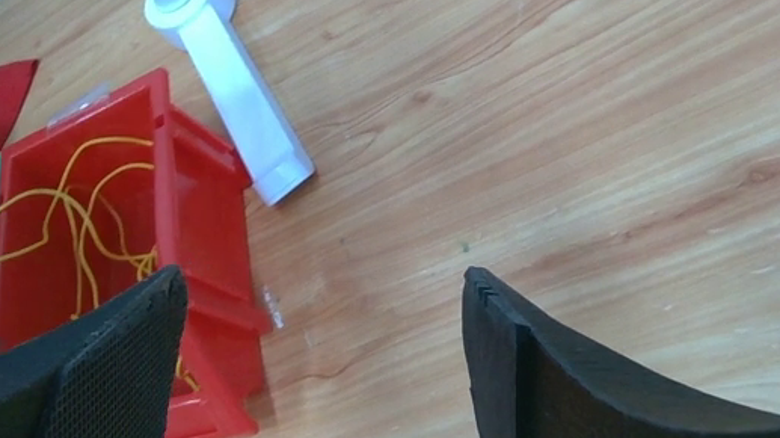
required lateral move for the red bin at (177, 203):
left
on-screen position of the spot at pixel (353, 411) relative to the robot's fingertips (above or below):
below
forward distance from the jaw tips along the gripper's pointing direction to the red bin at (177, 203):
11 centimeters
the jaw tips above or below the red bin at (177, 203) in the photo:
below
